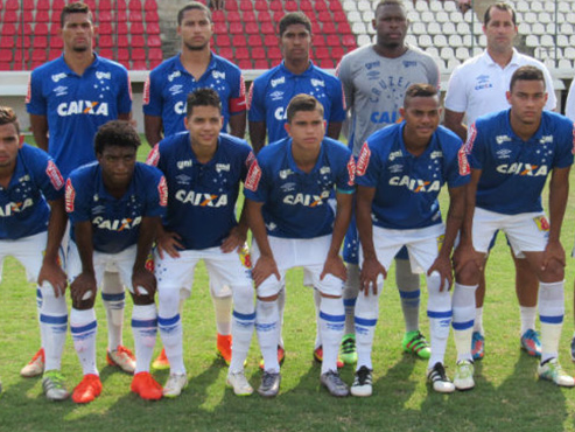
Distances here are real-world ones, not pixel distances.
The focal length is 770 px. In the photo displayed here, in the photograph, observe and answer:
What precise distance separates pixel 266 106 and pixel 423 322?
2086 mm

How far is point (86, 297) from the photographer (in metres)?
4.60

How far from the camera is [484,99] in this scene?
5.25m

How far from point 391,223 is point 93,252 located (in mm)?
1823

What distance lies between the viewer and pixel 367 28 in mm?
26661

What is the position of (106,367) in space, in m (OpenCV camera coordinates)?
(-1.18, 0.99, 5.15)

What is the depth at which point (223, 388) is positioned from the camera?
15.5 feet

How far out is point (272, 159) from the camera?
15.0 ft

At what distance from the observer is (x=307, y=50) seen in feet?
16.9

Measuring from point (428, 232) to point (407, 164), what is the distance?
0.47 m

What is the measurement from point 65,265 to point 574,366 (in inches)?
129

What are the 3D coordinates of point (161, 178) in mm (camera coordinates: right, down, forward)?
(-732, -221, 4536)

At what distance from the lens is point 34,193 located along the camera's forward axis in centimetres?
464

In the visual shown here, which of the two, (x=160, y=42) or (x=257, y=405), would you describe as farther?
(x=160, y=42)

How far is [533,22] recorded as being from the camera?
27.0 metres

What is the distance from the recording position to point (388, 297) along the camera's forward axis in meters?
6.62

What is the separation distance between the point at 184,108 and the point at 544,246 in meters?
2.46

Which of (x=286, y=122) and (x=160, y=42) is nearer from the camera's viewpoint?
(x=286, y=122)

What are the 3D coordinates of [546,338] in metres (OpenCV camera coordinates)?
(1.59, 0.75, 4.71)

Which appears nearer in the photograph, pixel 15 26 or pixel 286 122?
pixel 286 122

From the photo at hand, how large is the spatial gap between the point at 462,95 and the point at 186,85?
6.23ft
